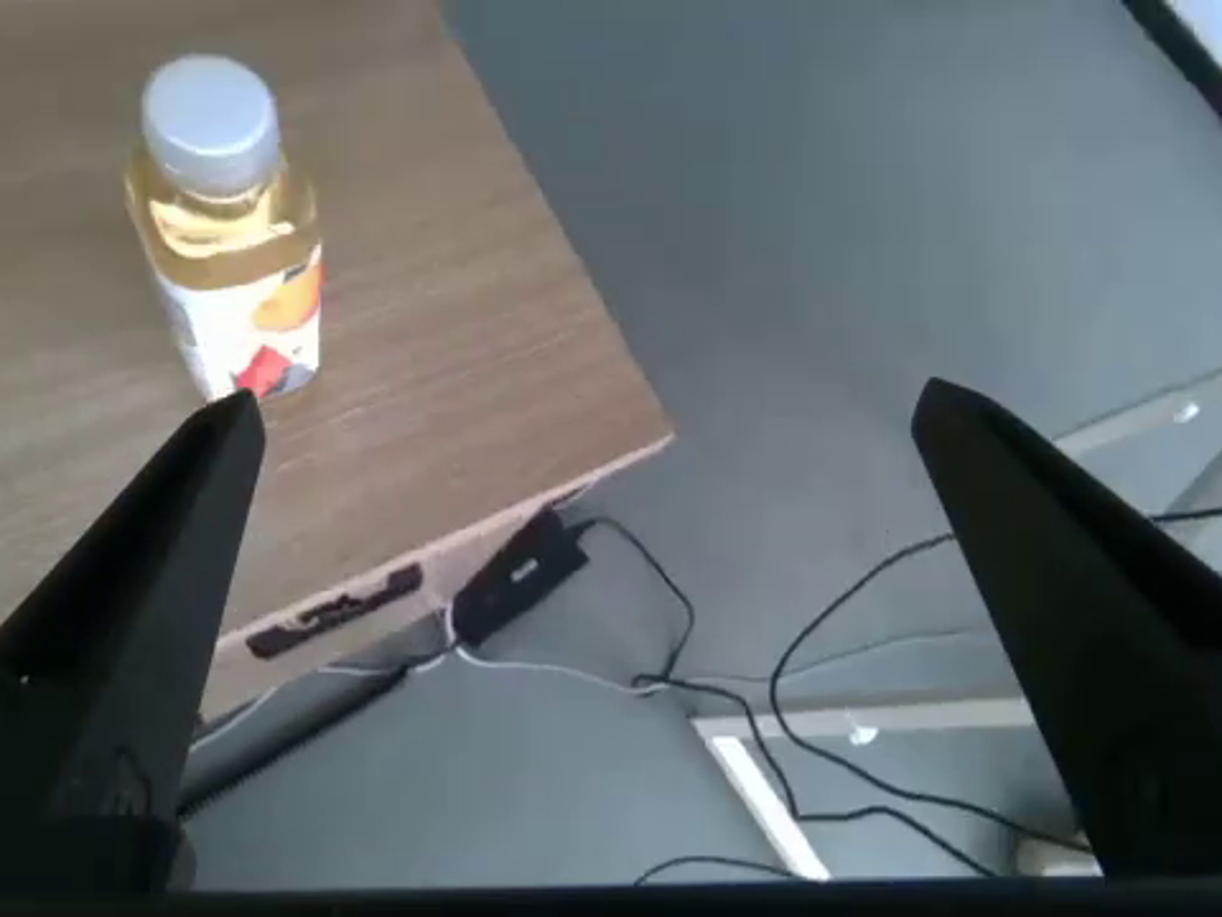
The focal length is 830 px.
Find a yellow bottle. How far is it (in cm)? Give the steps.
Location: (220, 194)
Opposite edges: (148, 256), (313, 195)
Size in pixels = sqrt((313 - 148)^2 + (256 - 195)^2) = 176 px
Actual size ≈ 6.0 cm
Distance = focal length * actual size / size in pixels = 830 * 6.0 / 176 = 28.3 cm
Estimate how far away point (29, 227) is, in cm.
41.7
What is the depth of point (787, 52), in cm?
173.9
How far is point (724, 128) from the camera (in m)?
1.63
